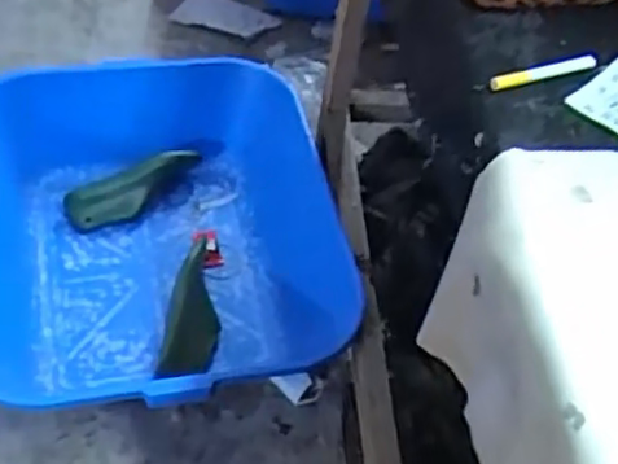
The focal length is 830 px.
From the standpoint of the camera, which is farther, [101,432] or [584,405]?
[101,432]

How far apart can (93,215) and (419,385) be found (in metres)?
0.582

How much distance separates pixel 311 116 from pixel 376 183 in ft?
0.678

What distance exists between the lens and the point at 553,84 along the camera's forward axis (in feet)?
1.838

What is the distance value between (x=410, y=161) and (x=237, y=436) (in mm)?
507

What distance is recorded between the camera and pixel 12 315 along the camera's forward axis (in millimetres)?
1179

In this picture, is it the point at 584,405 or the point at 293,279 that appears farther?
the point at 293,279

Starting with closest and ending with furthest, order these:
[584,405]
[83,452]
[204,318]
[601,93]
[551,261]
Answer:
[584,405] → [551,261] → [601,93] → [83,452] → [204,318]

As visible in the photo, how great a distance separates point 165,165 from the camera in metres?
1.348

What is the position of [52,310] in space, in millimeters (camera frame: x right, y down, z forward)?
(-376, 115, 1209)

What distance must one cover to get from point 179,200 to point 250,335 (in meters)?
0.282

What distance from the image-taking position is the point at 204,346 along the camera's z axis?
115.3cm

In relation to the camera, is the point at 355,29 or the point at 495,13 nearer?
the point at 495,13

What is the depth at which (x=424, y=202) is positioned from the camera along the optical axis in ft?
4.103

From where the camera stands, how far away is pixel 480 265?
0.483 metres

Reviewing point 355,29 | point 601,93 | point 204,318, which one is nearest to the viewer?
point 601,93

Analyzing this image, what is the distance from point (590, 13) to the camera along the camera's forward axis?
0.616 m

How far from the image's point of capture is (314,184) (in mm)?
1373

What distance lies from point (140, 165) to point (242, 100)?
0.219 m

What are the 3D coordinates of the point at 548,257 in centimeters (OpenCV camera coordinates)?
(12.9, 1.4, 44.6)

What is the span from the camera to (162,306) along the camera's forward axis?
1.236 meters

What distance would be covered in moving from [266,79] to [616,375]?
107.1 centimetres

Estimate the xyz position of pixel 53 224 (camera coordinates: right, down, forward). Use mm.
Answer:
(-399, -11, 1289)
